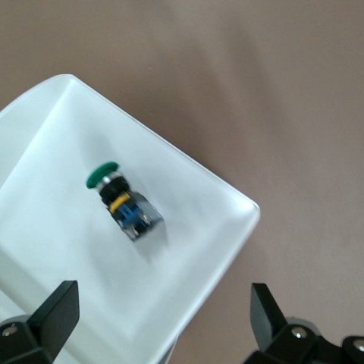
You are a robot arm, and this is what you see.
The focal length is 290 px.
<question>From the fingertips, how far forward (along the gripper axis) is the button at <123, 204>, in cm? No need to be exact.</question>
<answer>12 cm</answer>
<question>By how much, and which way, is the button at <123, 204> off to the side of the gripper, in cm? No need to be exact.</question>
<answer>Left: 5 cm</answer>
